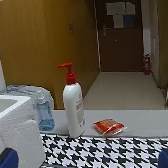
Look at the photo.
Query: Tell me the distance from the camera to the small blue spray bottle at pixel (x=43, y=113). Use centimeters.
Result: 49.5
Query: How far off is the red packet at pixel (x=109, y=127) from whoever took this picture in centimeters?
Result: 44.7
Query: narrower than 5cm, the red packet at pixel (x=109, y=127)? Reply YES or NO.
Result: NO
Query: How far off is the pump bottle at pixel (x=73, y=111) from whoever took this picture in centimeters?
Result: 42.9
